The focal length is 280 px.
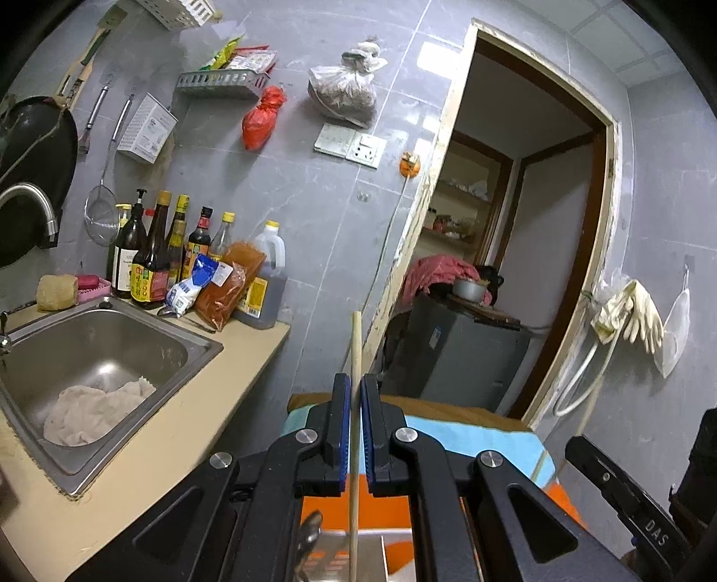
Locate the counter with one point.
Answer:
(179,430)

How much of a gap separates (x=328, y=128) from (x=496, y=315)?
1100 mm

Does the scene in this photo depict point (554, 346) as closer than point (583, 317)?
No

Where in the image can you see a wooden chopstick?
(355, 358)

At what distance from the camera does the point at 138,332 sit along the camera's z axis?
455 millimetres

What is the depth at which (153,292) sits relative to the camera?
500 millimetres

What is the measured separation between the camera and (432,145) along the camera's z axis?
2.023ft

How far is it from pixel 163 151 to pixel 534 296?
1.728 m

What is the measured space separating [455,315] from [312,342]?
658 millimetres

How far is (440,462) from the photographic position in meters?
0.066

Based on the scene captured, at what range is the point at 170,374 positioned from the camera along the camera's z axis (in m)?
0.459

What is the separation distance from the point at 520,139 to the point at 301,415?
2303 millimetres

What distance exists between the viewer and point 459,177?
6.088 feet

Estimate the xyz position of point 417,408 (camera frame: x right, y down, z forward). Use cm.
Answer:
(11.8, 17.9, 48.3)

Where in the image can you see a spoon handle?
[309, 533]

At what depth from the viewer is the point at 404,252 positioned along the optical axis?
70.2 centimetres

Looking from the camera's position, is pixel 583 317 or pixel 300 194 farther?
pixel 583 317

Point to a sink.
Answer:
(90, 340)

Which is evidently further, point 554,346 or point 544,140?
point 544,140

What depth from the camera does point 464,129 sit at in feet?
5.381

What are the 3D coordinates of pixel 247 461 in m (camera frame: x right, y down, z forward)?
(-0.032, 0.045, 0.070)
